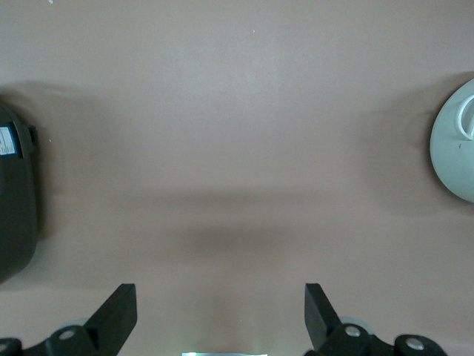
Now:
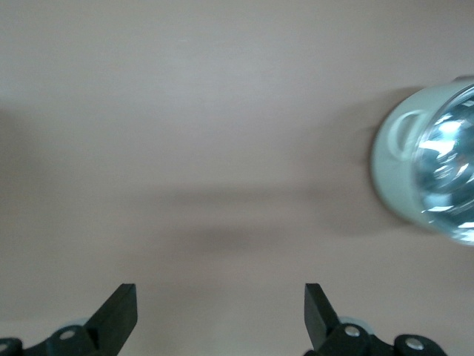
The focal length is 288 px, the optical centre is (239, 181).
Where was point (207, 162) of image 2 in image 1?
[272, 145]
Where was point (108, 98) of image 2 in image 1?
[183, 87]
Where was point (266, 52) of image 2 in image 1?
[331, 41]
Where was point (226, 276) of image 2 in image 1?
[287, 254]
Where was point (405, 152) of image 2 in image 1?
[472, 132]
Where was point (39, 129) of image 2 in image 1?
[120, 116]
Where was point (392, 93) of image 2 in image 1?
[452, 77]
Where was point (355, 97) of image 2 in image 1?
[415, 83]
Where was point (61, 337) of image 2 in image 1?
on the gripper
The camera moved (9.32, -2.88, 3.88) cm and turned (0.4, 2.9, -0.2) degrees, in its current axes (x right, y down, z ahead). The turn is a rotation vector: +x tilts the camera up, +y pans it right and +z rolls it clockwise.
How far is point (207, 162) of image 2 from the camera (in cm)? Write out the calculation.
Same point in image 1: (272, 145)
Lens distortion: small
Corrected for the turn = (272, 145) rotated by (-0.4, -2.9, 0.2) degrees = (257, 147)
Disparity in x = 257 - 207 = 50 px
Pixels from centre = 257 - 239 = 18 px
Depth = (focal length * move right - pixels from centre * move ahead) / disparity = (288 * 9.32 - 18 * 3.88) / 50 = (2684.16 - 69.84) / 50 = 2614.32 / 50 = 52.3 cm
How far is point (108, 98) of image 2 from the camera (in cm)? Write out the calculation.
Same point in image 1: (183, 87)
Lens distortion: small
Corrected for the turn = (183, 87) rotated by (-0.4, -2.9, 0.2) degrees = (168, 88)
Disparity in x = 168 - 108 = 60 px
Pixels from centre = 168 - 239 = -71 px
Depth = (focal length * move right - pixels from centre * move ahead) / disparity = (288 * 9.32 - (-71) * 3.88) / 60 = (2684.16 - (-275.48)) / 60 = 2959.64 / 60 = 49.3 cm
